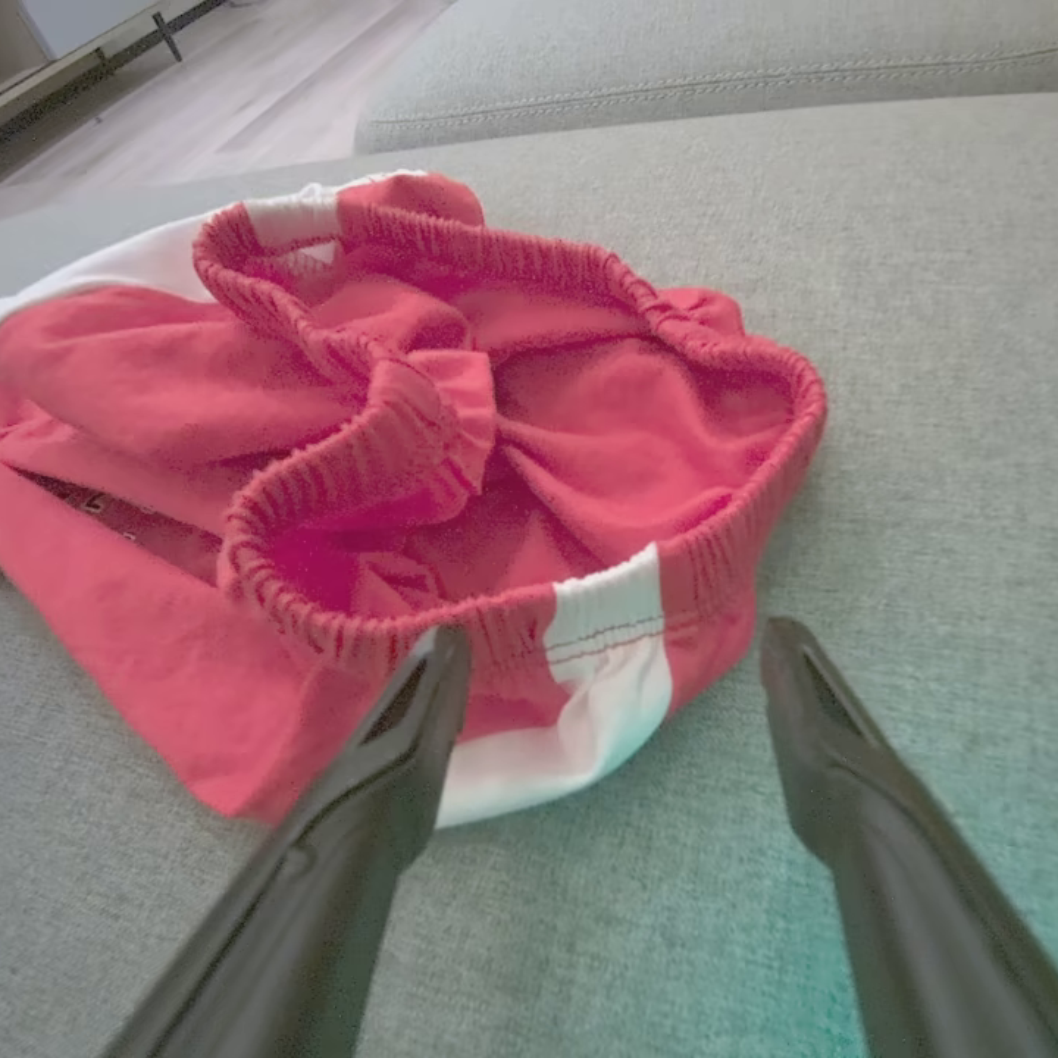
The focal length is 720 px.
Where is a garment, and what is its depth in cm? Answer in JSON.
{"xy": [319, 460], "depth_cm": 13.4}
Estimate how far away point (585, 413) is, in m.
0.17
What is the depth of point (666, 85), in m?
0.47
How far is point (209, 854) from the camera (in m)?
0.15
